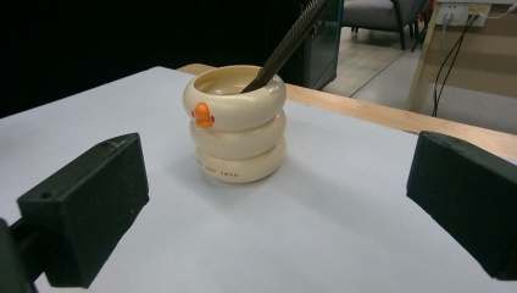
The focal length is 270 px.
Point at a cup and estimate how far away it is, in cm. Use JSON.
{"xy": [237, 122], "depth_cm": 23.3}
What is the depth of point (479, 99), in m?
1.53
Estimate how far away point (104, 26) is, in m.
1.08
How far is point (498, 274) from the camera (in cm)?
6.4
